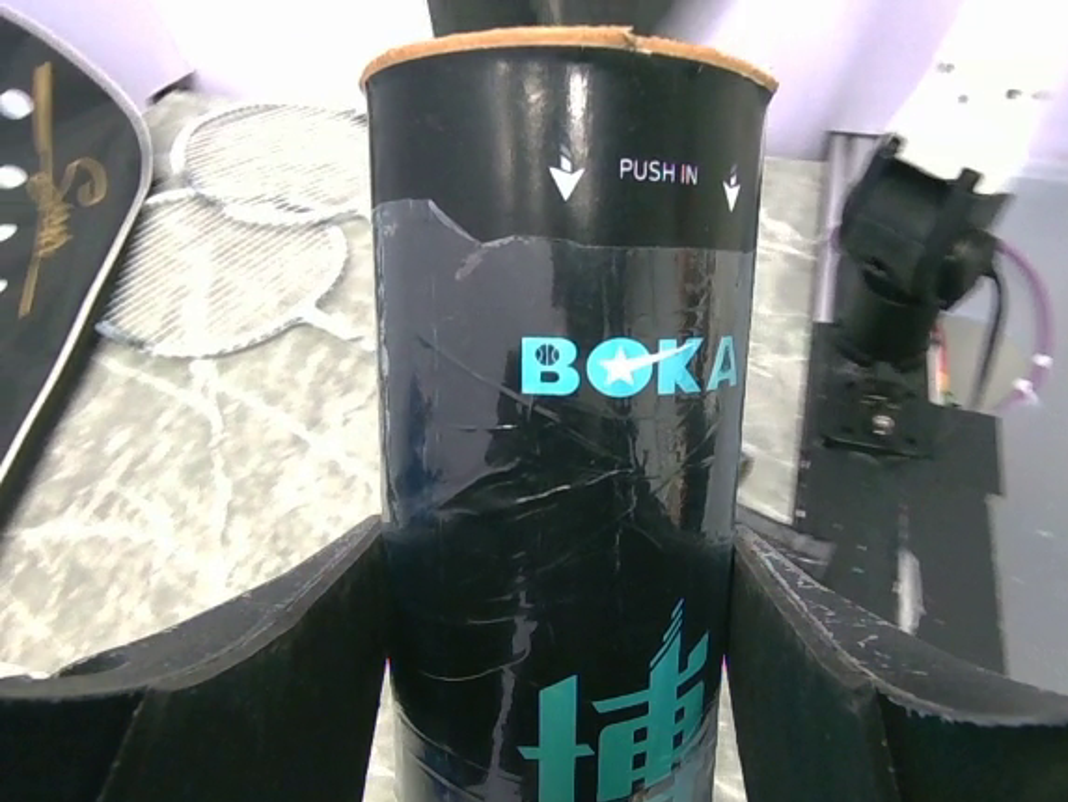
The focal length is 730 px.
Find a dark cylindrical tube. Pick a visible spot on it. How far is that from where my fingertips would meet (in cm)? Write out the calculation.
Where the fingertips would meet: pixel (564, 539), depth ≈ 14.9 cm
Dark cylindrical tube: pixel (565, 172), depth ≈ 9.2 cm
Ahead = object depth - fingertip depth = 9.2 - 14.9 = -5.7 cm
Right of the fingertips ≈ 0.2 cm
Down from the fingertips ≈ -5.3 cm
Distance = √(ahead² + right² + down²) = √((-5.7)² + 0.2² + (-5.3)²) = 7.8 cm
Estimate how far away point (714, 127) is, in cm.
9.8
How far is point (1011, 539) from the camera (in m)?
0.428
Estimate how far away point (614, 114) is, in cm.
9.1
